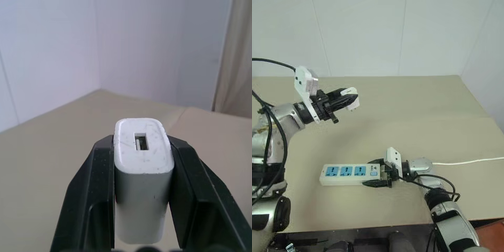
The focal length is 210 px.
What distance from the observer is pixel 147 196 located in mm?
75

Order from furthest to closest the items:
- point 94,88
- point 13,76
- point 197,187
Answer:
point 94,88 → point 13,76 → point 197,187

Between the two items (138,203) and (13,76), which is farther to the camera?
(13,76)

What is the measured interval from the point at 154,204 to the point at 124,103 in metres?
0.744

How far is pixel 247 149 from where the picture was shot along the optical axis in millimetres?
507

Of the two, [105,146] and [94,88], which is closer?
[105,146]

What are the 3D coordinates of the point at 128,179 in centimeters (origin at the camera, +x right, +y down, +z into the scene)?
(0.1, 1.8, 7.1)

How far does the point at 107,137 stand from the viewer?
0.089 metres

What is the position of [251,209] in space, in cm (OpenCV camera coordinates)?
(20.8, 13.9, 34.7)

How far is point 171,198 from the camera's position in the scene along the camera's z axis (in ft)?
0.251

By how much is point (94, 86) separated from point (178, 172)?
873 mm

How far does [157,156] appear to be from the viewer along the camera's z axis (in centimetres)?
7.6

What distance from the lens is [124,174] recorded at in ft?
0.232

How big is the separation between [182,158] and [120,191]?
25 mm

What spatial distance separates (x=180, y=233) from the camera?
0.068 meters

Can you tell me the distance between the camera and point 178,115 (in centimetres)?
71.2

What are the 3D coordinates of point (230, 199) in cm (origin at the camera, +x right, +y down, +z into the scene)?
(3.1, 2.2, 6.2)

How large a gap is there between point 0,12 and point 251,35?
132.0 cm

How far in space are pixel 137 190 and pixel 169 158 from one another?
16 mm

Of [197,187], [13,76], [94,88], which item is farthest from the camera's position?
[94,88]

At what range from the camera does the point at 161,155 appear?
0.077 metres

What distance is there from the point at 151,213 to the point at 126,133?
0.109ft

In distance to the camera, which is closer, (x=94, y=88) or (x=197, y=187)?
(x=197, y=187)
